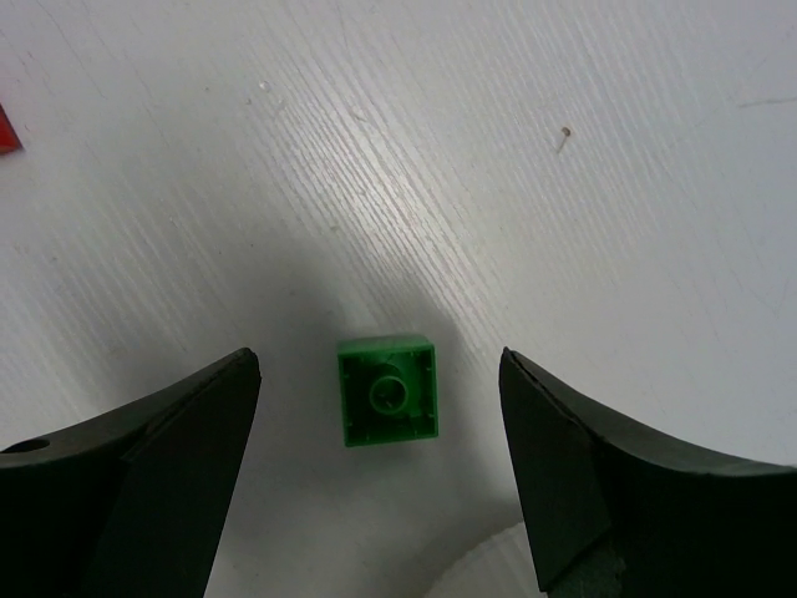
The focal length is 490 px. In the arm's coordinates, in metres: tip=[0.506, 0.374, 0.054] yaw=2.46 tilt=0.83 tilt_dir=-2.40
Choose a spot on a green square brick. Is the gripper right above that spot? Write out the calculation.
Green square brick: pixel (389, 390)
Going straight down, the gripper lands at: (374, 355)
Gap right in the picture ≈ 0.005 m
Gap up in the picture ≈ -0.013 m
Picture right, in the arm's axes = (cos(yaw), sin(yaw)) = (cos(2.46), sin(2.46)) = (-0.777, 0.630)
Picture up, in the arm's axes = (-sin(yaw), cos(yaw)) = (-0.630, -0.777)
Move = gap right * picture right + gap up * picture up = 0.005 * (-0.777, 0.630) + (-0.013) * (-0.630, -0.777) = (0.004, 0.013) m
New position = tip + move = (0.506, 0.374) + (0.004, 0.013) = (0.510, 0.387) m
Distance to move = sqrt(0.004^2 + 0.013^2) = 0.014 m
Lined up (within 0.02 m)? 0.014 < 0.02, so yes
